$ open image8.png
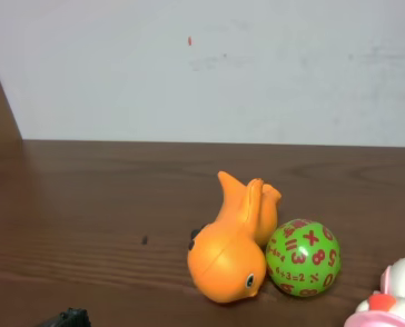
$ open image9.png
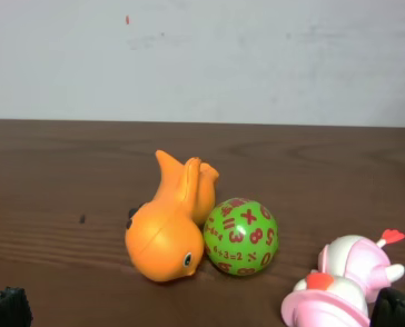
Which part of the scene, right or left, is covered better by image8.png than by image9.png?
Left

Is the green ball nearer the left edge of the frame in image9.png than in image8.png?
Yes

